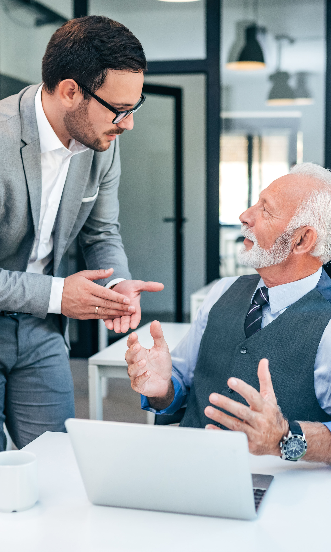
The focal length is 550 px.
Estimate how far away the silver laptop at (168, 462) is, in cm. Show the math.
Edge pixels: (77, 462), (272, 478)
Actual span: about 30.9 cm
Span in pixels = sqrt((272 - 77)^2 + (478 - 462)^2) = 196 px
Distance = focal length * actual span / span in pixels = 550 * 30.9 / 196 = 86.7 cm
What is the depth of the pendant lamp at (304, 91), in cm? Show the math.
Edge pixels: (304, 71), (304, 105)
Actual span: about 25.7 cm
Span in pixels = 105 - 71 = 34 px
Distance = focal length * actual span / span in pixels = 550 * 25.7 / 34 = 415.7 cm
